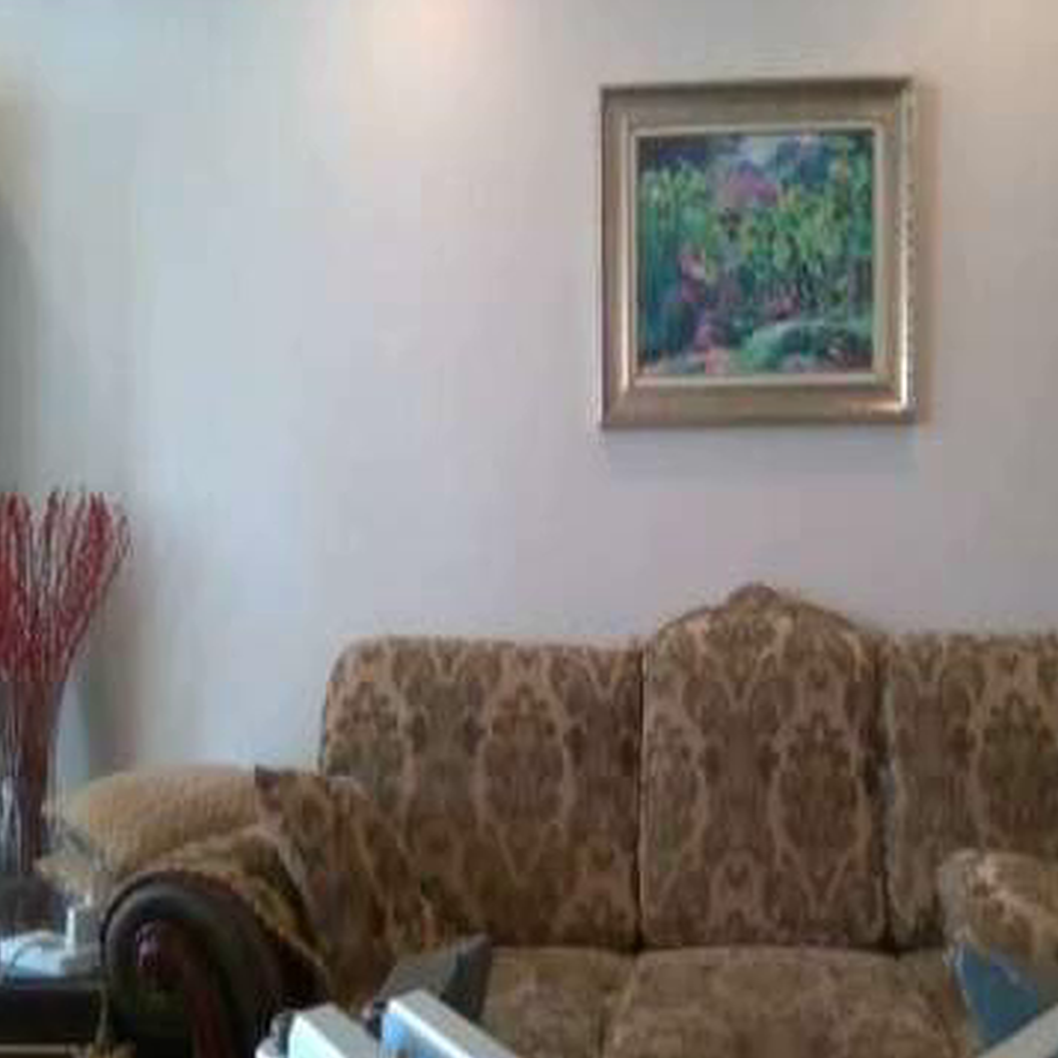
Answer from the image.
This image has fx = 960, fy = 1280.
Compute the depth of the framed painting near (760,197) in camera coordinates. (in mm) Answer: 2423 millimetres.
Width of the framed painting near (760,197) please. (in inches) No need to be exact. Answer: 30 inches.
